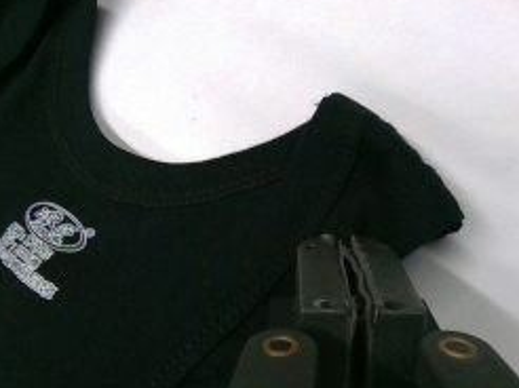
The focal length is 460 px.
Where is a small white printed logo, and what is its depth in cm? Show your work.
Position in the image: (53, 233)
Opposite edges: (17, 276), (64, 211)
Span in the image = √((64 - 17)² + (276 - 211)²) = 80 px
Actual span ≈ 2.3 cm
Distance from the camera = focal length × actual span / span in the image = 460 × 2.3 / 80 = 13.2 cm
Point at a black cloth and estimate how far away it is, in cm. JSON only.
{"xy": [70, 266], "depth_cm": 13.1}
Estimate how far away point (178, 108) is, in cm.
15.1
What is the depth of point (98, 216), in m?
0.136
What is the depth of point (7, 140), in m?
0.154
